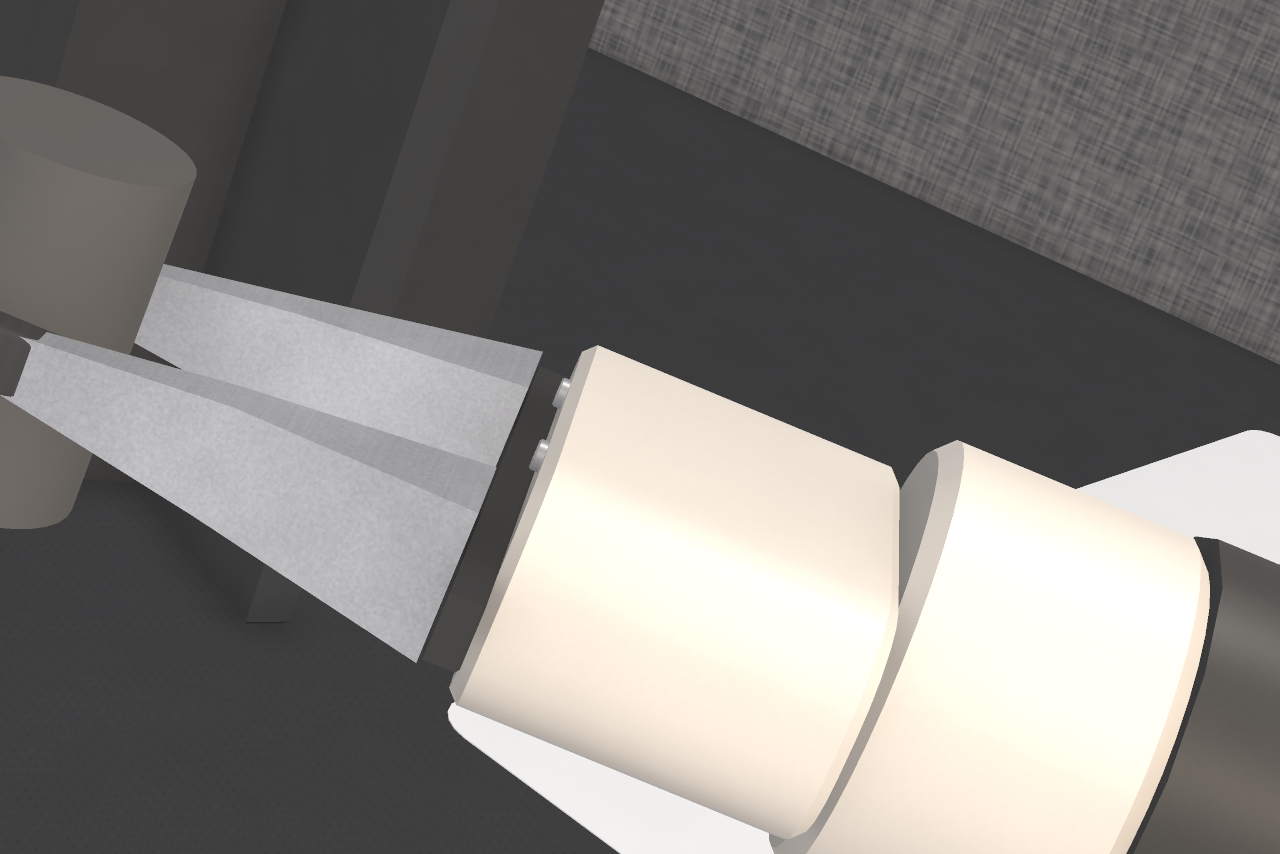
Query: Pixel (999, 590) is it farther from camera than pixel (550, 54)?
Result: No.
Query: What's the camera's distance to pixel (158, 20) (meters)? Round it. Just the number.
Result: 2.3
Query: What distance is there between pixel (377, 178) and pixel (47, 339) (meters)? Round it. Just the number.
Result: 1.7
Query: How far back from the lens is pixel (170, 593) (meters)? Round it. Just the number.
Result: 2.3
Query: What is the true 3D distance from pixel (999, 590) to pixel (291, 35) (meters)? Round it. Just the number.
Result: 1.9
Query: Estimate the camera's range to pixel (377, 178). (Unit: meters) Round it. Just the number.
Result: 2.2
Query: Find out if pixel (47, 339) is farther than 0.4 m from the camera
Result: Yes.
